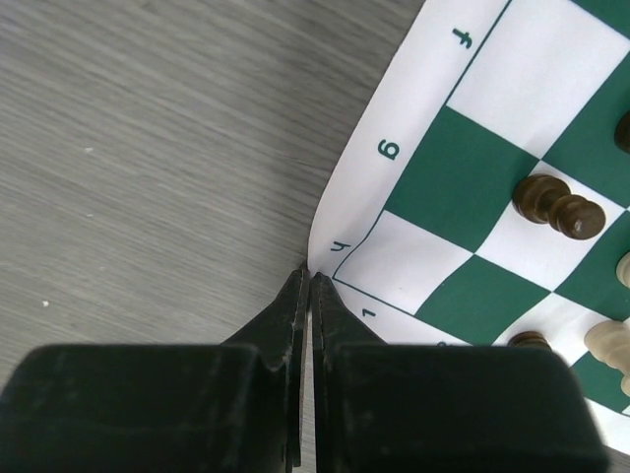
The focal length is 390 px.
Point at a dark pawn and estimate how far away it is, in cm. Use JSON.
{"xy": [543, 199], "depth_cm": 11.8}
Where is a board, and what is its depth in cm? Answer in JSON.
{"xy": [497, 93], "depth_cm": 11.3}
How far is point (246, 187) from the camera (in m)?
0.133
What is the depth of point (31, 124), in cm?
12.6
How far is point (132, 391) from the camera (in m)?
0.031
